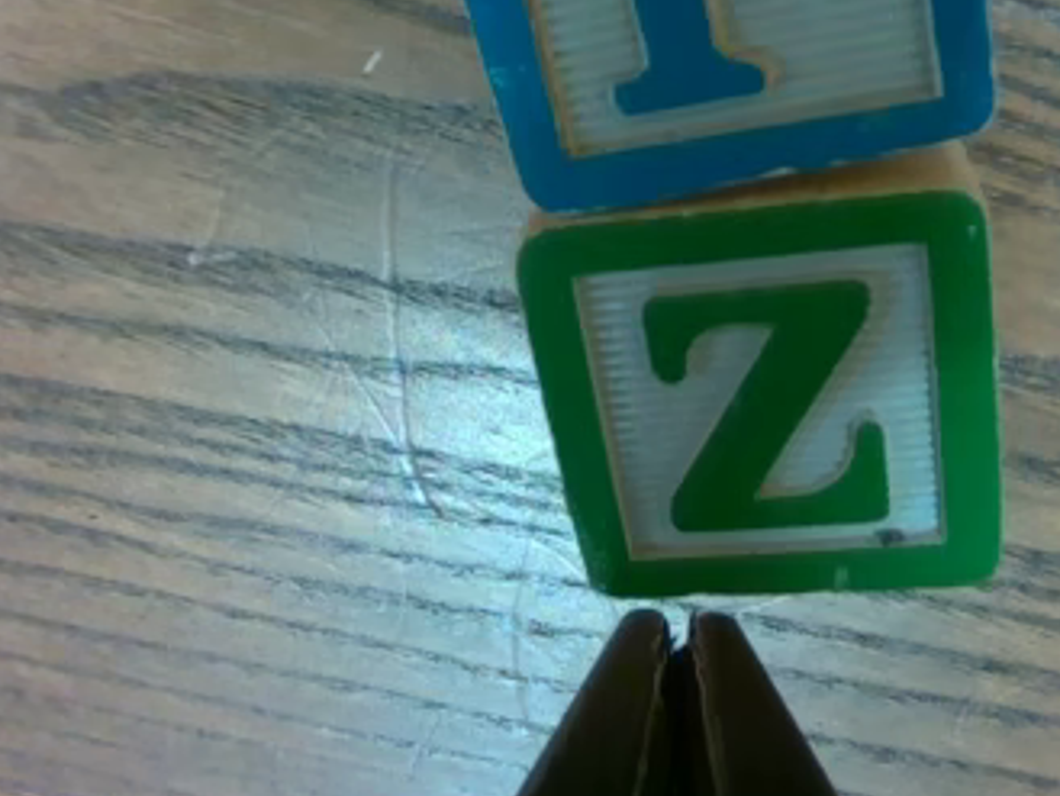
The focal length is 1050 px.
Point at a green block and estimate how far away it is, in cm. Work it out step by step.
Position in the image: (765, 336)
Opposite edges: (556, 437), (994, 360)
Size in the image = sqrt((994 - 556)**2 + (437 - 360)**2) = 445 px
Real size ~ 3.2 cm
Depth = focal length * real size / size in the image = 1050 * 3.2 / 445 = 7.6 cm
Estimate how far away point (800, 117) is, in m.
0.063
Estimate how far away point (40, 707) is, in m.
0.135
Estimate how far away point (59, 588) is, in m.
0.126
